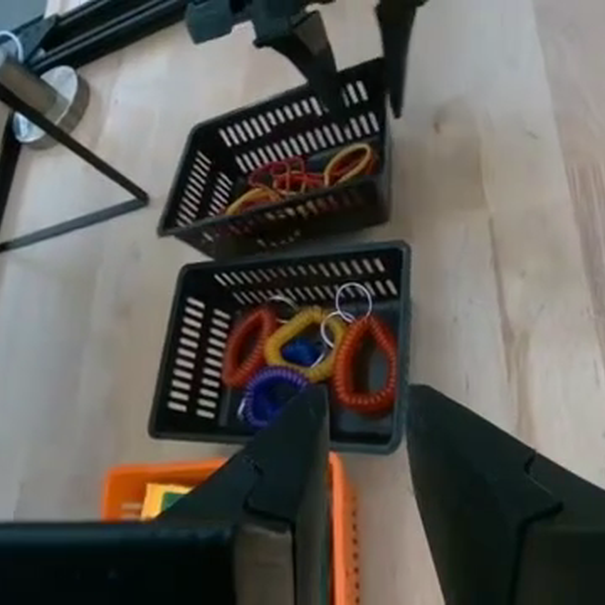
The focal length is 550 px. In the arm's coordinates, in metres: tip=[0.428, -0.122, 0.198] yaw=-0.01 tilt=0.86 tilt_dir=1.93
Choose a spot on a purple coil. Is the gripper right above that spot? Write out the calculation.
Purple coil: at (254, 402)
Where the gripper would land: (490, 499)
Error right in the picture ≈ -0.130 m
Error up in the picture ≈ 0.060 m
Picture right, in the arm's axes = (cos(yaw), sin(yaw)) = (cos(-0.01), sin(-0.01)) = (1.000, -0.010)
Picture up, in the arm's axes = (-sin(yaw), cos(yaw)) = (0.010, 1.000)
Move = error right · picture right + error up · picture up = -0.130 · (1.000, -0.010) + 0.060 · (0.010, 1.000) = (-0.129, 0.061) m
Target = tip + move = (0.428, -0.122) + (-0.129, 0.061) = (0.299, -0.061) m
Length of the move = √((-0.129)² + 0.061²) = 0.143 m
Lined up (within 0.02 m)? 0.143 ≥ 0.02, so no
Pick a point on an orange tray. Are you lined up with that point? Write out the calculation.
Orange tray: at (168, 471)
Where the gripper would land: (490, 499)
Error right in the picture ≈ -0.166 m
Error up in the picture ≈ 0.016 m
Picture right, in the arm's axes = (cos(yaw), sin(yaw)) = (cos(-0.01), sin(-0.01)) = (1.000, -0.010)
Picture up, in the arm's axes = (-sin(yaw), cos(yaw)) = (0.010, 1.000)
Move = error right · picture right + error up · picture up = -0.166 · (1.000, -0.010) + 0.016 · (0.010, 1.000) = (-0.166, 0.018) m
Target = tip + move = (0.428, -0.122) + (-0.166, 0.018) = (0.262, -0.104) m
Length of the move = √((-0.166)² + 0.018²) = 0.167 m
Lined up (within 0.02 m)? 0.167 ≥ 0.02, so no
